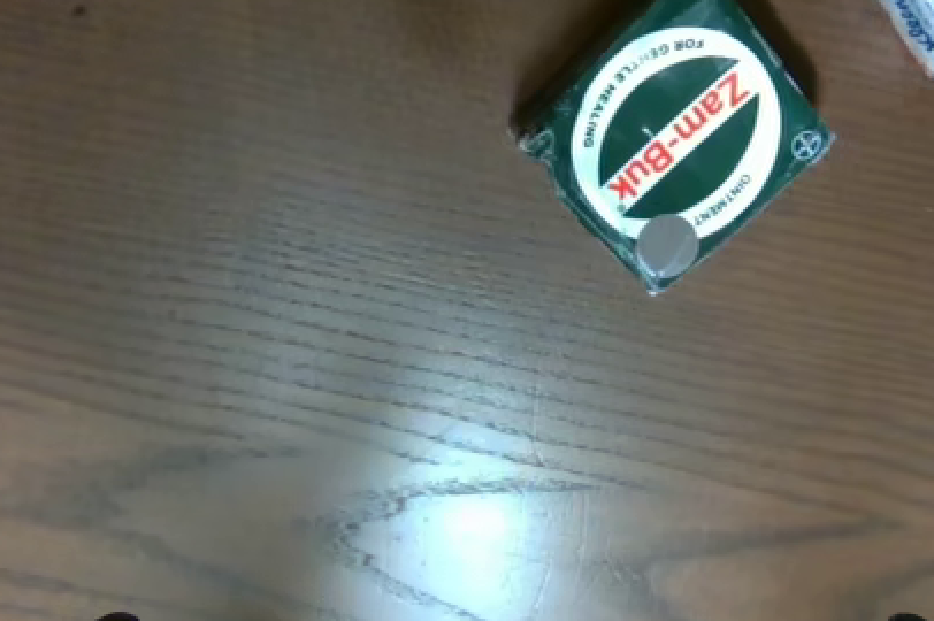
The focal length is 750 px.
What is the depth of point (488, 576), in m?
0.288
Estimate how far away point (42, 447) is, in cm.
25.9
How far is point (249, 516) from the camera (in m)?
0.273
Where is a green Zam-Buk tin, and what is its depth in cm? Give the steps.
Pixel: (675, 139)
Edges: (579, 218), (769, 48)
Apparent size = √((769 - 579)² + (218 - 48)²) = 255 px
True size ≈ 6.4 cm
Distance from the camera = focal length · true size / apparent size = 750 · 6.4 / 255 = 18.8 cm
